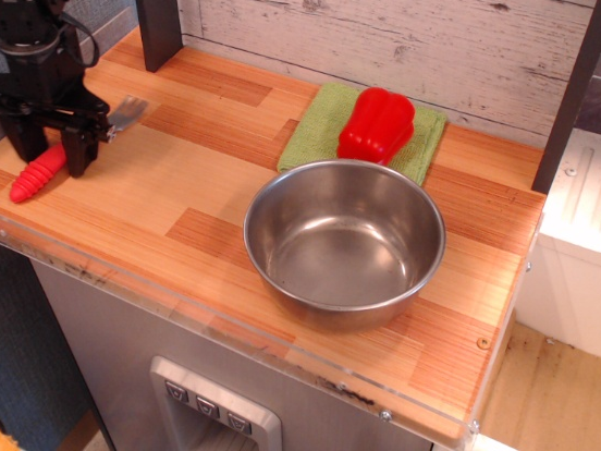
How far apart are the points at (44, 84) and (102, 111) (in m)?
0.042
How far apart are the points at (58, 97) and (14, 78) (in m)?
0.031
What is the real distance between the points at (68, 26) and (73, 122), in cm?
6.7
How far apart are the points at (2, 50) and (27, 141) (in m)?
0.095
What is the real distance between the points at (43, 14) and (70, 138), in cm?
9.0
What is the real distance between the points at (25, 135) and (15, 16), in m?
0.113
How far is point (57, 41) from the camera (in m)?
0.440
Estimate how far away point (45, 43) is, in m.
0.432
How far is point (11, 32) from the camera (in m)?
0.424
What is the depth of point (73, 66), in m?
0.477
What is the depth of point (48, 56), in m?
0.436
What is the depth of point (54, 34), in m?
0.446
